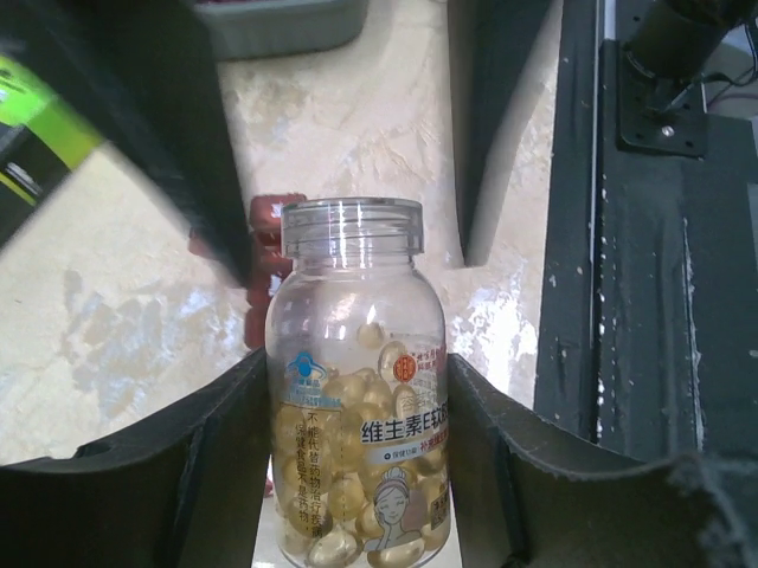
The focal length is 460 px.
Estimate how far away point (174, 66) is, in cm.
9.3
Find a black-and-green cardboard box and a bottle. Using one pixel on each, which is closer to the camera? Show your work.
Black-and-green cardboard box: at (45, 141), depth ≈ 32.7 cm
Bottle: at (357, 354), depth ≈ 11.0 cm
Depths: 11.0 < 32.7
Answer: bottle
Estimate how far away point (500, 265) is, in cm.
33.8
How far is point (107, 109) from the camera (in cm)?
8.2
